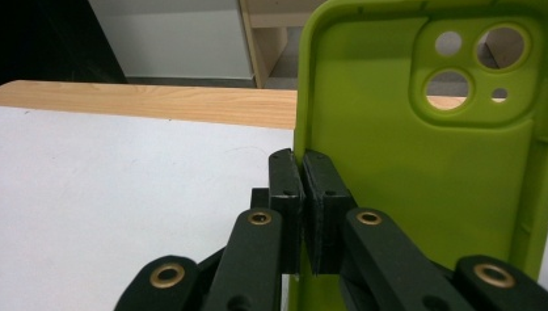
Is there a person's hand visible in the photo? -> No, no hand can be seen in the photo.
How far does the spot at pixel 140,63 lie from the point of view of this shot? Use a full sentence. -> Measured from the camera, the spot at pixel 140,63 is 60.7 inches away.
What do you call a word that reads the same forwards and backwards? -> A palindrome
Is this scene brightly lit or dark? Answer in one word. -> Bright
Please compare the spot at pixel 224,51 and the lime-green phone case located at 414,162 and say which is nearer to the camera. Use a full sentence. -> Comparing the spot at pixel 224,51 with the lime-green phone case located at 414,162, the nearer to the camera is the lime-green phone case located at 414,162.
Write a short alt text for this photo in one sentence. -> A black robot gripper at the edge of a green phone case above a white surface with a wooden edge.
